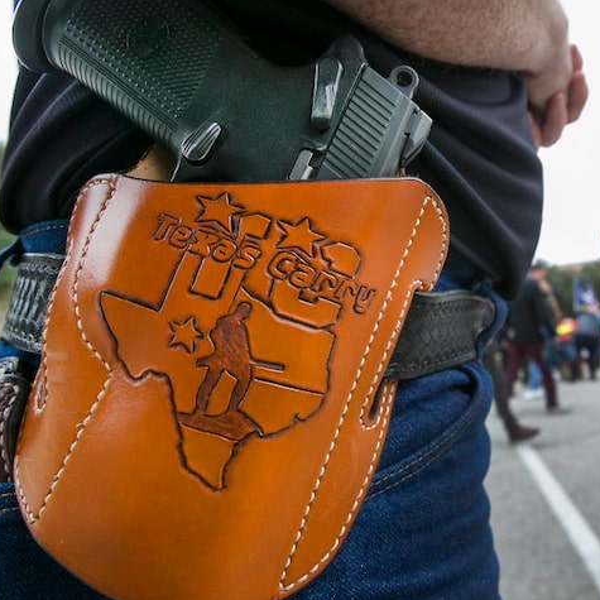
(1) depth from camera for the leather belt at x=412, y=355
Answer in m. Use a full sentence.
Solution: The leather belt at x=412, y=355 is at a depth of 0.24 m.
(2) For a 0.06 m opening, is the leather belt at x=412, y=355 narrow enough?
Solution: yes
(3) Would a 0.09 m slot accommodate the tan leather holster at x=219, y=384 widthwise?
Solution: no
